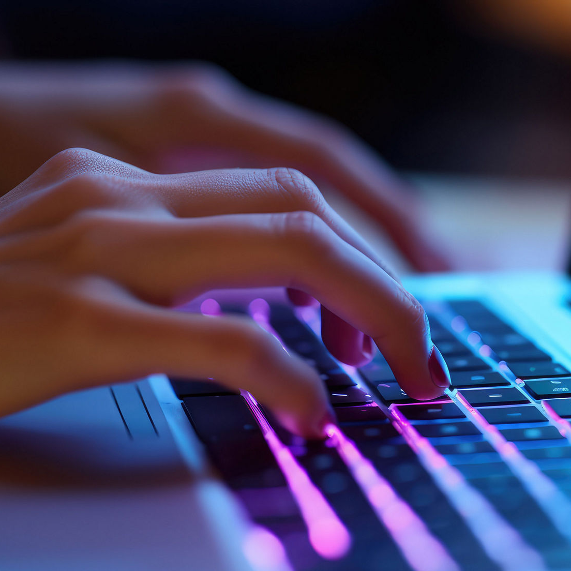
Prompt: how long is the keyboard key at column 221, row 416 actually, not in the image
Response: 16 millimeters

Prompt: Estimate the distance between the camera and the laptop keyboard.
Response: 205 millimeters

